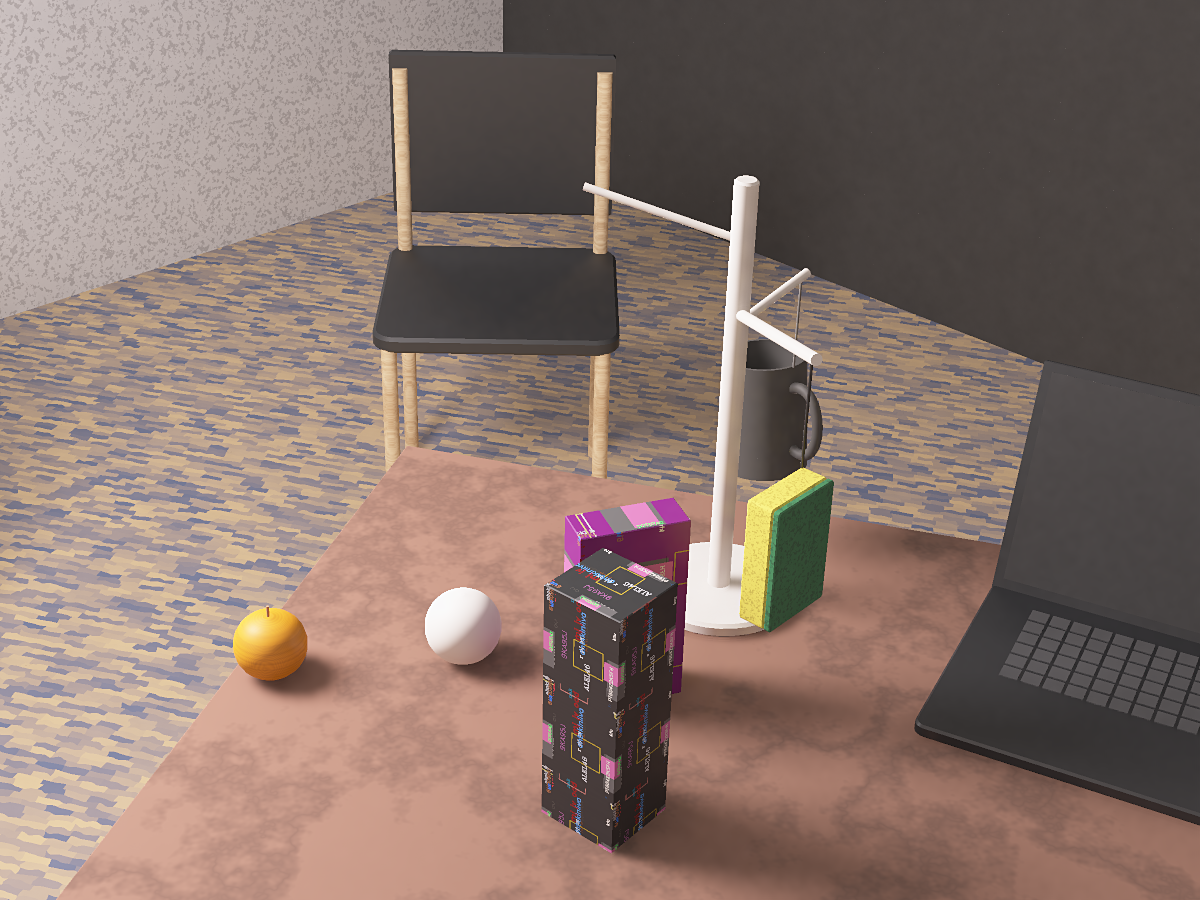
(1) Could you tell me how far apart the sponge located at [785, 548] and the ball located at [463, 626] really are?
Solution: ~30cm
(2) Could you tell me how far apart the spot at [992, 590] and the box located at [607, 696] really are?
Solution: ~52cm
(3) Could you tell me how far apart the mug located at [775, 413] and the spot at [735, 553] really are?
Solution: ~15cm
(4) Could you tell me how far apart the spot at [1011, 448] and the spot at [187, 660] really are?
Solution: ~178cm
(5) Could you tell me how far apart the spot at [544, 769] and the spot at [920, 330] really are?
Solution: ~305cm
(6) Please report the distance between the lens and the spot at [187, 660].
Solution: ~306cm
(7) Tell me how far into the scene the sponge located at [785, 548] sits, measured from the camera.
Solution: ~138cm
